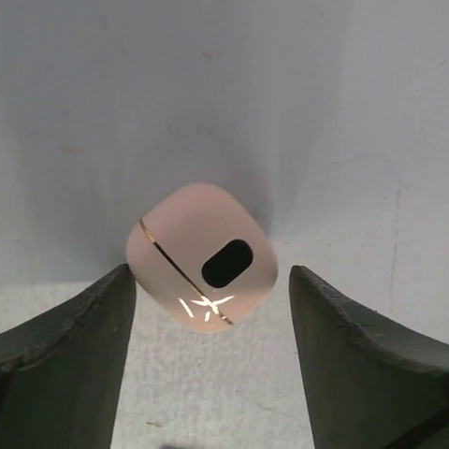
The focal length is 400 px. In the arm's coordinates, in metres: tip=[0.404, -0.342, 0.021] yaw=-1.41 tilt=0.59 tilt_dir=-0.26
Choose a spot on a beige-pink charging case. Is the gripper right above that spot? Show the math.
Beige-pink charging case: pixel (201, 259)
Going straight down, the gripper lands at: (207, 273)
Offset right in the picture ≈ -0.004 m
Offset up in the picture ≈ 0.011 m
Picture right, in the arm's axes = (cos(yaw), sin(yaw)) = (cos(-1.41), sin(-1.41)) = (0.160, -0.987)
Picture up, in the arm's axes = (-sin(yaw), cos(yaw)) = (0.987, 0.160)
Move = offset right · picture right + offset up · picture up = -0.004 · (0.160, -0.987) + 0.011 · (0.987, 0.160) = (0.010, 0.006) m
Goal = tip + move = (0.404, -0.342) + (0.010, 0.006) = (0.414, -0.336) m
Distance to move = √(0.010² + 0.006²) = 0.012 m
Lined up (within 0.02 m)? 0.012 < 0.02, so yes
